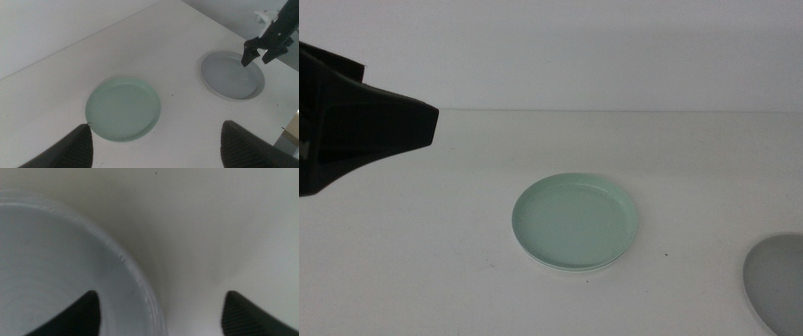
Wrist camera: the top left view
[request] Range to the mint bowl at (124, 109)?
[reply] 54.6 cm
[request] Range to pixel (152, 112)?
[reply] 54.1 cm
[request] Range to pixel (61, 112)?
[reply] 53.5 cm
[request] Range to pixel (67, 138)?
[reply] 9.7 cm
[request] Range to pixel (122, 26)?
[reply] 75.0 cm
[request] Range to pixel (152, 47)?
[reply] 69.6 cm
